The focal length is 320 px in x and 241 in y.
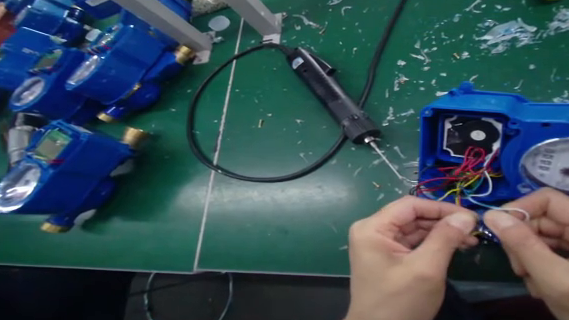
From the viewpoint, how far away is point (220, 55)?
1.646ft

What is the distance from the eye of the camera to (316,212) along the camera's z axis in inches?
13.65

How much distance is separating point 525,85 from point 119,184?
21.58 inches

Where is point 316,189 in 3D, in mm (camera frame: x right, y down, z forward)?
(37, 41, 356)

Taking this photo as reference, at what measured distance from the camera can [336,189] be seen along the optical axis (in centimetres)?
34.5

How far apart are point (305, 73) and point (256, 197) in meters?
0.203

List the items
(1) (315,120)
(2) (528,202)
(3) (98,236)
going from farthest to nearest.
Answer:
1. (3) (98,236)
2. (1) (315,120)
3. (2) (528,202)

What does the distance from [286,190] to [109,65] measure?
33.2cm

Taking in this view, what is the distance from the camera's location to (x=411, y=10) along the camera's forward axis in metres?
0.361

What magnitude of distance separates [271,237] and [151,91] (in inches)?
13.23

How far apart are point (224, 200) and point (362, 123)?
20.9cm

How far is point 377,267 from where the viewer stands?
204 millimetres

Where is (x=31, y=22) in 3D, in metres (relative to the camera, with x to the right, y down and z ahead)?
(-0.479, -0.354, 0.636)

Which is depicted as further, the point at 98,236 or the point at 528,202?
the point at 98,236

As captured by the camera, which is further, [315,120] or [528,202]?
[315,120]

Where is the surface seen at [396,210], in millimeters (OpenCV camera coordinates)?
(75, 45, 214)

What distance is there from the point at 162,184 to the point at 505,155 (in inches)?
16.25

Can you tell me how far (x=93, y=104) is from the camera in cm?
58.0

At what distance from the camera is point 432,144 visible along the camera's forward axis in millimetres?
240

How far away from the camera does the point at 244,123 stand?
0.433 meters

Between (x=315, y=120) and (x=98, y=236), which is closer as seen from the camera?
(x=315, y=120)

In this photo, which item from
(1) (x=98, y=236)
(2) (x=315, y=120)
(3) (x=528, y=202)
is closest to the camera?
(3) (x=528, y=202)

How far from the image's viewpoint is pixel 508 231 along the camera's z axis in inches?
7.25
